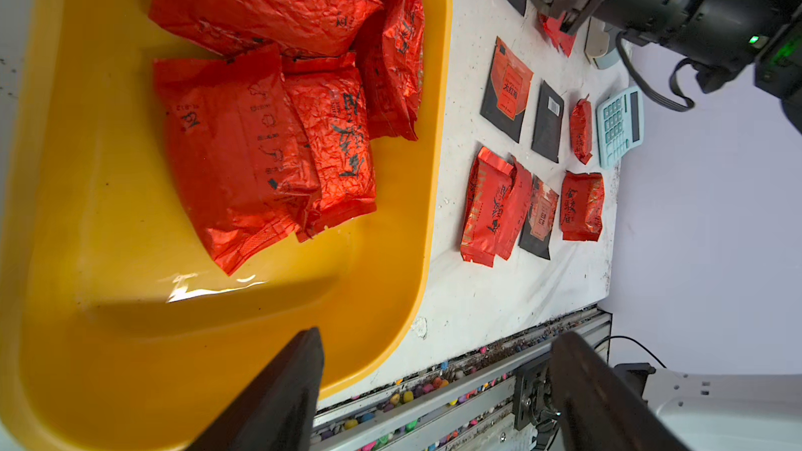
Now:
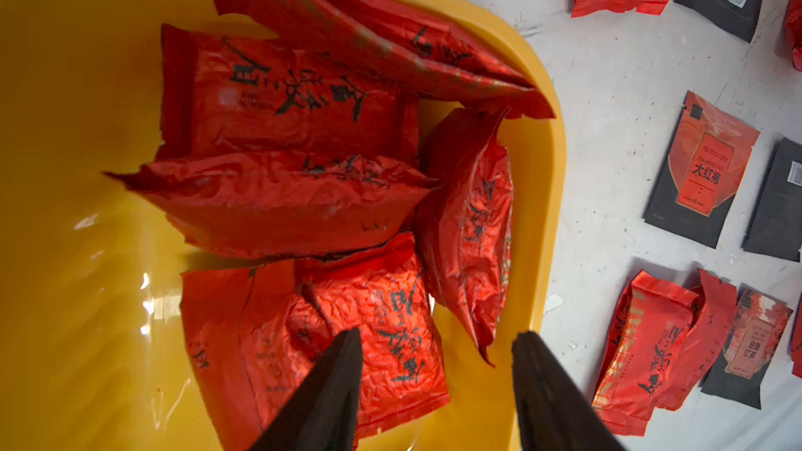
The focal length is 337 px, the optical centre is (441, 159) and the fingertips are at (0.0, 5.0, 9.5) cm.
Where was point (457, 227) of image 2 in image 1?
[393, 38]
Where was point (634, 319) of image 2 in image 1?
[481, 177]
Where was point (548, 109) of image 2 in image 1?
out of view
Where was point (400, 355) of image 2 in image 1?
[347, 151]
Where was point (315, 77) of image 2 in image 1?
out of view
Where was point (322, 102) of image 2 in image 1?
out of view
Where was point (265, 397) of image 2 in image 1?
[259, 145]
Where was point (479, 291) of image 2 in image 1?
[406, 87]
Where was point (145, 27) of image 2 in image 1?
out of view
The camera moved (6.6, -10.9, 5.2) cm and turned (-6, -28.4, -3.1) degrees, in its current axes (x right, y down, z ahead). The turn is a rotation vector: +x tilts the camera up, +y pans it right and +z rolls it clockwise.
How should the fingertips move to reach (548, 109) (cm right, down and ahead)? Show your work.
Match in image 1: out of view, so can't triangulate
Depth by eye ≈ 11.4 cm
Right of the camera = (x − centre x) × depth / focal length = (548 − 441) × 11.4 / 337 = 3.6 cm
Down from the camera = (y − centre y) × depth / focal length = (109 − 159) × 11.4 / 337 = -1.7 cm
From the fingertips = (right, down, depth) − fingertips = (3.6, -1.7, 11.4) − (0.0, 5.0, 9.5) = (3.6, -6.7, 1.9) cm
Is that point where the fingertips would close? no
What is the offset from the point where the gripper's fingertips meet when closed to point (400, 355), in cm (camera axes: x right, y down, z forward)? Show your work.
Match in image 1: (347, 151)
Lens distortion: small
Without the rotation = (347, 151) rotated by (6, 28.4, 3.1) degrees = (519, 115)
Disparity in y = 115 − 355 = -240 px
Pixels from centre = 115 − 159 = -44 px
Depth = (focal length × move down − pixels from centre × move ahead) / disparity = (337 × (-10.9) − (-44) × 5.2) / (-240) = (-3673.3 − (-228.8)) / (-240) = -3444.5 / (-240) = 14.4 cm
Right of the camera ≈ -1.7 cm
Down from the camera ≈ 7.9 cm
From the fingertips = (right, down, depth) − fingertips = (-1.7, 7.9, 14.4) − (0.0, 5.0, 9.5) = (-1.7, 2.9, 4.9) cm
Is that point where the fingertips would close? no
